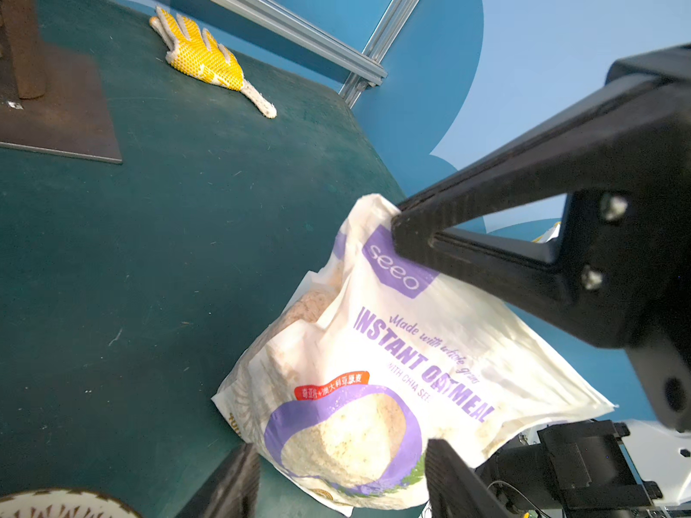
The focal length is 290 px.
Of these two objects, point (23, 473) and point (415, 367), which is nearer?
point (415, 367)

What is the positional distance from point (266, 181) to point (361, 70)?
1.274 ft

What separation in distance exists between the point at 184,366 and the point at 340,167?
390 millimetres

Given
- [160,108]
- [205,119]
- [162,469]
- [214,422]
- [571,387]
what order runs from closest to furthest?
[571,387] → [162,469] → [214,422] → [160,108] → [205,119]

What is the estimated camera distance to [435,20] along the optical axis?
0.60 m

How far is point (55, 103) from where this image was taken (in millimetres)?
263

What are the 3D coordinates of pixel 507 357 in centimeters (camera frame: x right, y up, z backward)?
(6.6, -3.8, -11.6)

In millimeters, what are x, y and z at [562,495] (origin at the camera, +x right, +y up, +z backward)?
(217, -220, -276)

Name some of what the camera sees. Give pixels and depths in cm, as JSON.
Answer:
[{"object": "bag", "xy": [383, 380], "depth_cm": 12.7}]

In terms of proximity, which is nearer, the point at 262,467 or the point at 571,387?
the point at 571,387

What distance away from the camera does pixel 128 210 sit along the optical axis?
0.25m

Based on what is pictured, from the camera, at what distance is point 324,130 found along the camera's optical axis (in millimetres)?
547

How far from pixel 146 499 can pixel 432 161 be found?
654 mm

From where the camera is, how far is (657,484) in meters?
0.24

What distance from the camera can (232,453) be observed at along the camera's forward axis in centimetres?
8.1

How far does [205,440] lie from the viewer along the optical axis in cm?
20.0

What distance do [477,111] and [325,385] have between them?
609 millimetres

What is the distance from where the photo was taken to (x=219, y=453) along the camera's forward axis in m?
0.20
